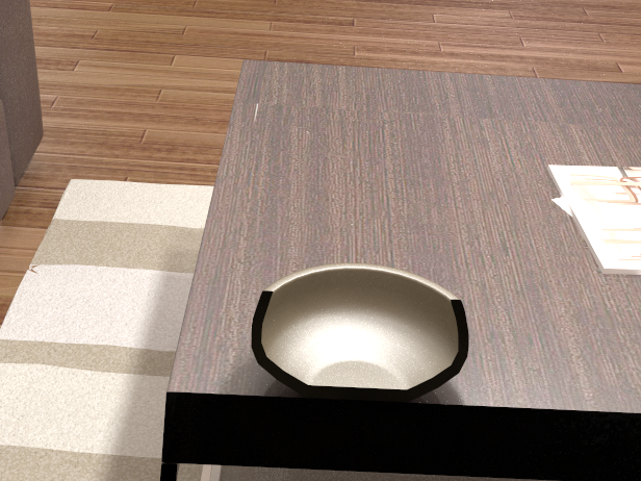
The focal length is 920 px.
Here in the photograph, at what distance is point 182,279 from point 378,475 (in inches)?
33.8

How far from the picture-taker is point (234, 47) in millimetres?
2998

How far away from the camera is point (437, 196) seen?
3.91ft

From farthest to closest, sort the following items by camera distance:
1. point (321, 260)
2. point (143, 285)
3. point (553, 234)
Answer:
point (143, 285)
point (553, 234)
point (321, 260)

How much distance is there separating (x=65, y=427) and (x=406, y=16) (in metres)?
2.23

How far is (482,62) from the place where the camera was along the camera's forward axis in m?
3.01

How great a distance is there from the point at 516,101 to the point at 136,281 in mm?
879

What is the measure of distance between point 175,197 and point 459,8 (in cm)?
167

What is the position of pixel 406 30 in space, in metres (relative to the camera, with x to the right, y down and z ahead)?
(0.29, -0.72, 3.21)

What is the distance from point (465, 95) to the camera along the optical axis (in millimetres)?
1453

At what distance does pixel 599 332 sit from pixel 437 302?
0.20 m

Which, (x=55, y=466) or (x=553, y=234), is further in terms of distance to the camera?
(x=55, y=466)

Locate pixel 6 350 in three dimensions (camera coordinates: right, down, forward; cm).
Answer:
(-59, 21, 171)

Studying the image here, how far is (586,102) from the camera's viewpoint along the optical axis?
1.46 metres

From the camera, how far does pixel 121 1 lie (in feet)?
10.8

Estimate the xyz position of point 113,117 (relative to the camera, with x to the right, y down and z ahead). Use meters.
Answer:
(-0.57, -0.34, 2.53)

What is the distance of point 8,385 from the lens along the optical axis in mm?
1632

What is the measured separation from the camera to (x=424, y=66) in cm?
296

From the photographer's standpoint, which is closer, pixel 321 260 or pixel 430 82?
pixel 321 260

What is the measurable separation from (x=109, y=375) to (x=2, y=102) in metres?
0.66

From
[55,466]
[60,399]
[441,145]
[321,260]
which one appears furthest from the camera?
[60,399]

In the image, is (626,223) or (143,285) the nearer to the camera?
(626,223)

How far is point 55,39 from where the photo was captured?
2.97 meters
